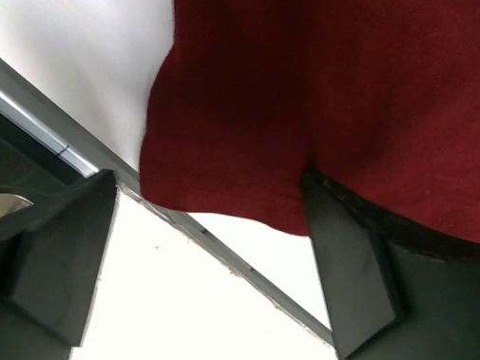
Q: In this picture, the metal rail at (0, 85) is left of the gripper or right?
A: left
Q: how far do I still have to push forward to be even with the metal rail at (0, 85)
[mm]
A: 27
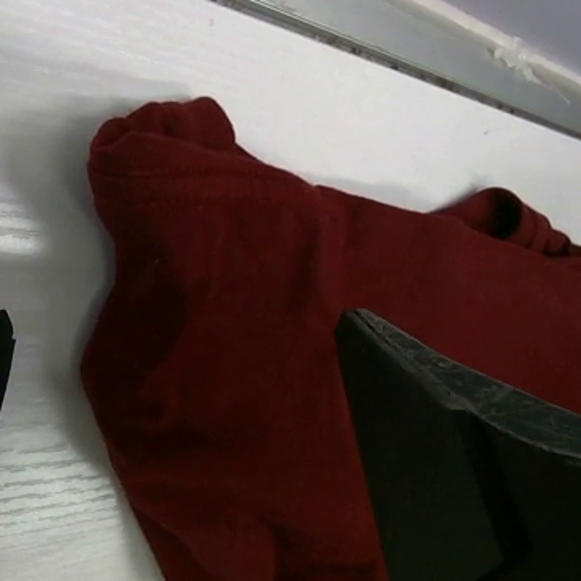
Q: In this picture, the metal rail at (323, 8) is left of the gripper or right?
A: right
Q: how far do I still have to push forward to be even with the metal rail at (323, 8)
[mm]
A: 132
